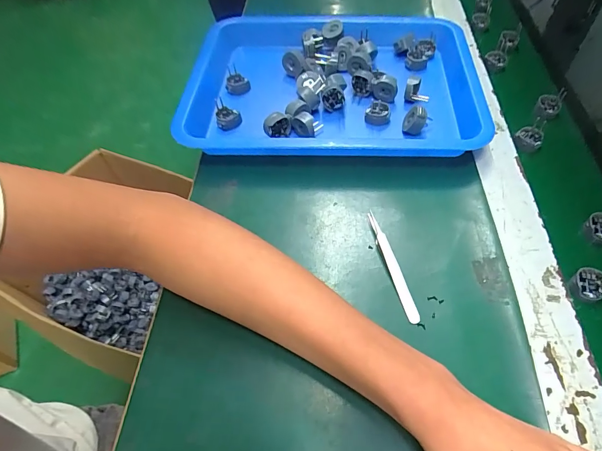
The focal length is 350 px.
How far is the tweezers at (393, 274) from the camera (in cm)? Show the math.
Edge pixels: (369, 211), (417, 324)
Actual size across the line of sight ≈ 10.6 cm
Apparent size = √((417 - 369)² + (324 - 211)²) = 123 px
Depth = focal length · actual size / apparent size = 350 · 10.6 / 123 = 30.2 cm
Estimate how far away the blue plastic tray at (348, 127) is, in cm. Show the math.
Edge pixels: (173, 115), (491, 115)
Actual size across the line of sight ≈ 37.9 cm
Apparent size = 491 - 173 = 318 px
Depth = focal length · actual size / apparent size = 350 · 37.9 / 318 = 41.7 cm
